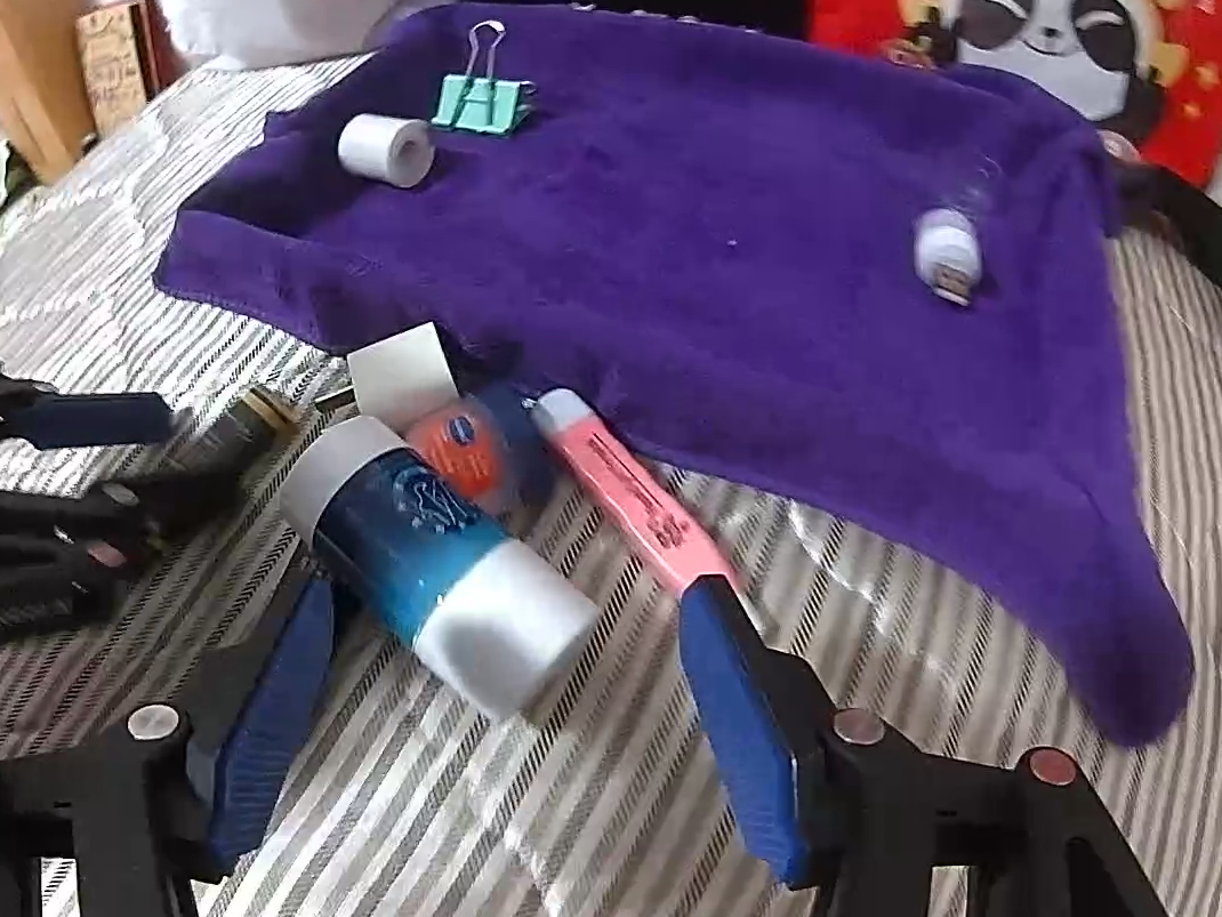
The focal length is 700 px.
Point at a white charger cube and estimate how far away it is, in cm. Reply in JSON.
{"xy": [396, 373], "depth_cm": 19.8}
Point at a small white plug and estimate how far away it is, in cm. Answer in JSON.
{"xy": [947, 254], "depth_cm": 19.9}
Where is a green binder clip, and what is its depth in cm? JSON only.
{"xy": [482, 105], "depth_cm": 30.3}
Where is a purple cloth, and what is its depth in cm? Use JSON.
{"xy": [722, 271], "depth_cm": 23.3}
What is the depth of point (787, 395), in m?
0.158
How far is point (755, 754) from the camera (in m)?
0.079
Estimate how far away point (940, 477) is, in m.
0.144
